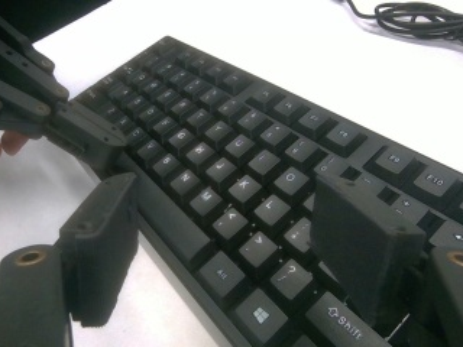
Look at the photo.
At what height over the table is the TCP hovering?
The tips are 6.5 cm up.

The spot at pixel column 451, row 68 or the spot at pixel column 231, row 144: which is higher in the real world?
The spot at pixel column 231, row 144 is higher.

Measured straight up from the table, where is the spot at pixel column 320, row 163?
Its height is 2.3 cm.

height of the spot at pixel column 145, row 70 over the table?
Its height is 1.8 cm.

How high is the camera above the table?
It's 15.7 cm up.

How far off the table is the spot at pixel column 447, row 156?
It's 0.0 cm up.

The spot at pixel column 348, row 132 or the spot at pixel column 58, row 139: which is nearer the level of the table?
It's the spot at pixel column 348, row 132.

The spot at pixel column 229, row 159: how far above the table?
It's 1.7 cm up.

